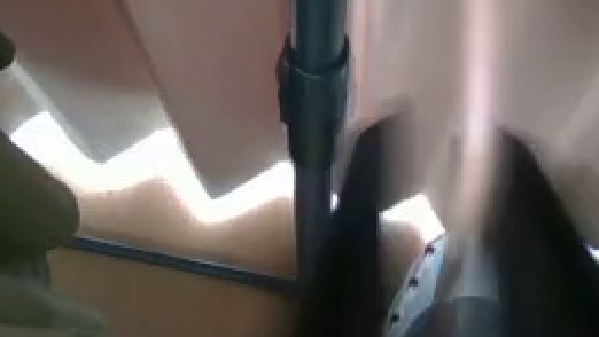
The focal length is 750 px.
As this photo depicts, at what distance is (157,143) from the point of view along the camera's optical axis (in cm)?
102.1

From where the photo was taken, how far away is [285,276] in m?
0.98

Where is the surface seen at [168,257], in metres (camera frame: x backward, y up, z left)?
(-0.980, -0.116, 0.165)

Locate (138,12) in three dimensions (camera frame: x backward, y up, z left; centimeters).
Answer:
(-58.3, 11.8, 12.0)

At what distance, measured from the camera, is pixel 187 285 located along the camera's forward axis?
3.175 feet

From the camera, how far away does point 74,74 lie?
2.654ft

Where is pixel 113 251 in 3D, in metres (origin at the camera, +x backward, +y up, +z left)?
(-0.978, -0.106, 0.233)

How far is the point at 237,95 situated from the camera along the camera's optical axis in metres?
0.78

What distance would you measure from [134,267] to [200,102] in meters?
0.30

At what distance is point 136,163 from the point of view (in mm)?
1013

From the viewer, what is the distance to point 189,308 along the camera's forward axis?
961 millimetres

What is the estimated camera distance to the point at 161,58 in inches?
25.97

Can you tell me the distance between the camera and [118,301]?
0.96 metres
